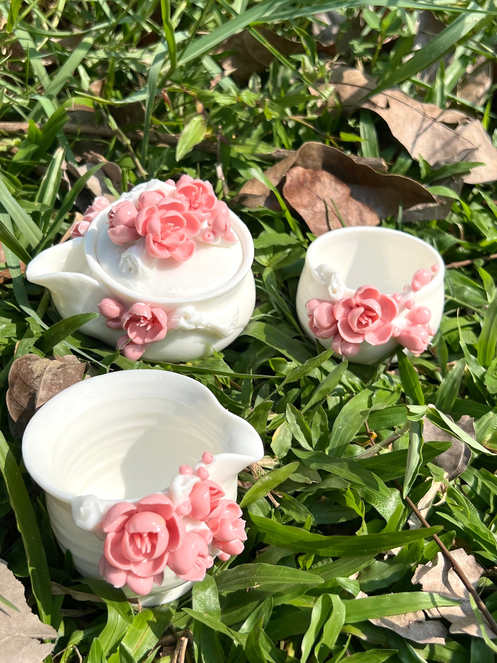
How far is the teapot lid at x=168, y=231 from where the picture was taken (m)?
About 0.424 m from the camera.
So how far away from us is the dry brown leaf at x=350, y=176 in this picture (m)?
Depth: 0.531 m.
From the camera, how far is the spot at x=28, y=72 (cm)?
Roughly 51.5 cm from the viewpoint.
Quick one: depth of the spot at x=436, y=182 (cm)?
Maybe 54.6 cm.
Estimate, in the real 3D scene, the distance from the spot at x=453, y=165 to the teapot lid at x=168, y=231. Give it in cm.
Best guess: 19.0 cm.
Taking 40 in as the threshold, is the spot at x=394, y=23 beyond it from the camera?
No.
